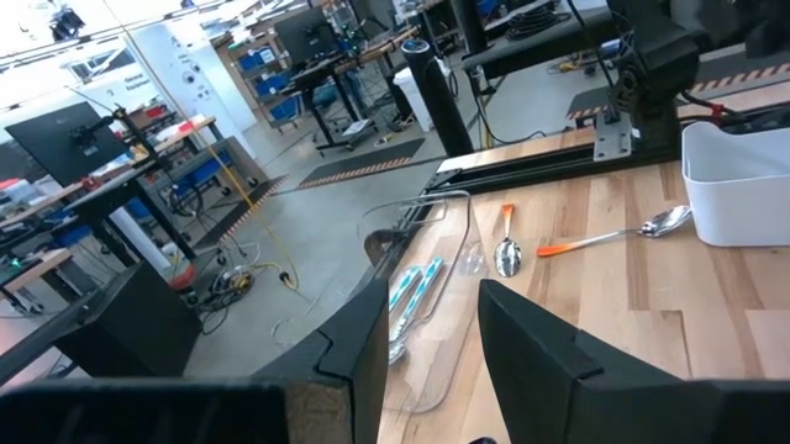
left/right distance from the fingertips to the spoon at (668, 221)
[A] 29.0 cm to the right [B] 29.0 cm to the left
A
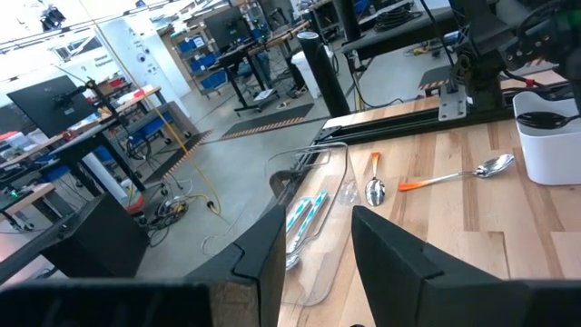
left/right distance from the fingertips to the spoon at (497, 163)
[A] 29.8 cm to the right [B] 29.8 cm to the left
A
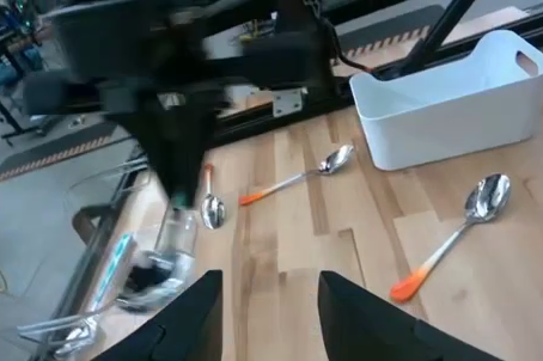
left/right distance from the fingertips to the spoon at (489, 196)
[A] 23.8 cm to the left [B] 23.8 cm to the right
B
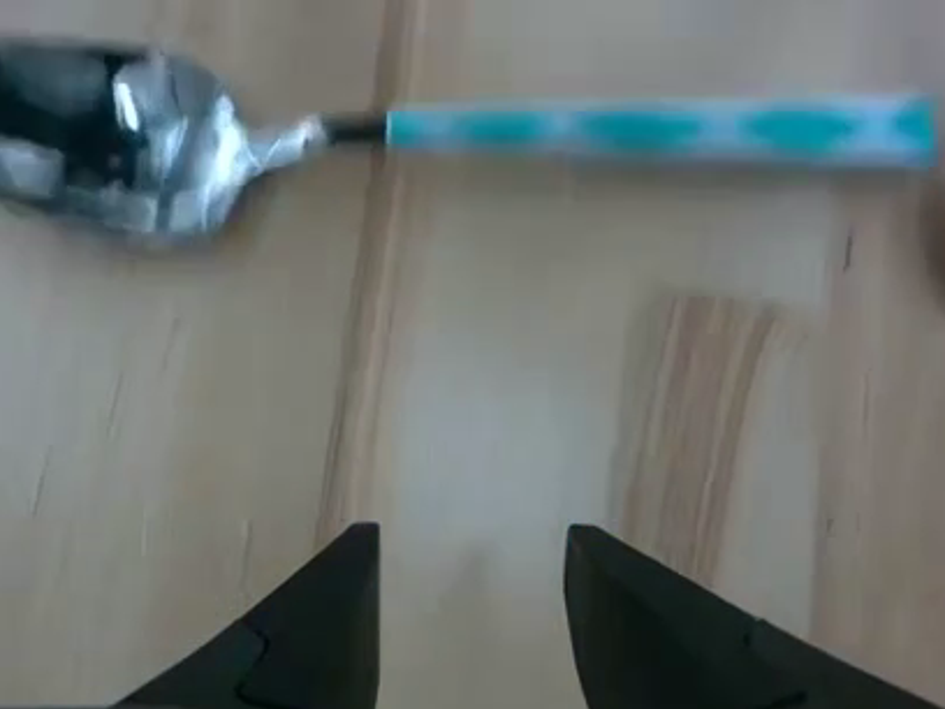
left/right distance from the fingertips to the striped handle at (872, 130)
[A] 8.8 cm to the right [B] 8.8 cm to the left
A
